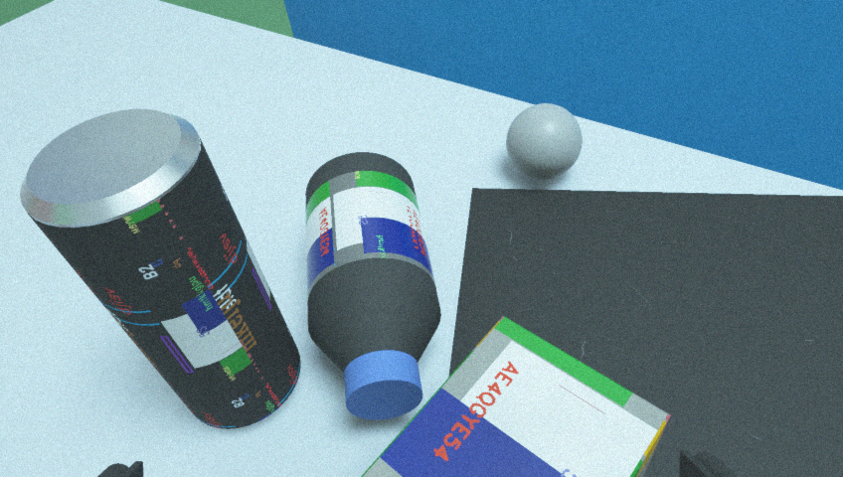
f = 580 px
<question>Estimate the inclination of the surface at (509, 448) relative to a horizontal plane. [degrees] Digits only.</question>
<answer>0</answer>
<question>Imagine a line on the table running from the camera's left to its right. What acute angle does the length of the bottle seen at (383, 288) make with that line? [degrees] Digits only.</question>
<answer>81</answer>
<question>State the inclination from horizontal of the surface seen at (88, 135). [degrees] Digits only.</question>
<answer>0</answer>
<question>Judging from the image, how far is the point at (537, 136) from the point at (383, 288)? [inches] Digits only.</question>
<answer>5.4</answer>
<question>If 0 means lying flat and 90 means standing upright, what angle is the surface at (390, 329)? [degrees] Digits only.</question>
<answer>39</answer>
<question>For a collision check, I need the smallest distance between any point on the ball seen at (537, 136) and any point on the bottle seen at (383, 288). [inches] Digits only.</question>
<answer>2.4</answer>
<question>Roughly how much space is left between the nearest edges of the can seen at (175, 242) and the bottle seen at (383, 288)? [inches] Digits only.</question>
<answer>0.4</answer>
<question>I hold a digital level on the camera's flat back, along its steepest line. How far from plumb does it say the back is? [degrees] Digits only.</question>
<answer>46</answer>
